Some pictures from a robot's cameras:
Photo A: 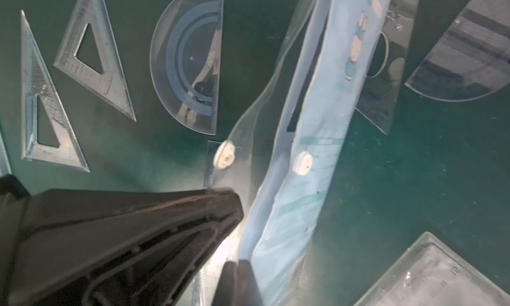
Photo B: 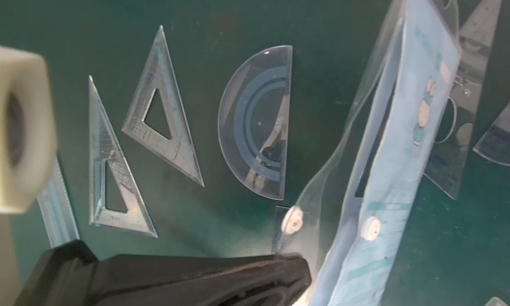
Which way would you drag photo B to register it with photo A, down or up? up
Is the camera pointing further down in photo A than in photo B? yes
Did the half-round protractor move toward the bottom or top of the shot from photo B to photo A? top
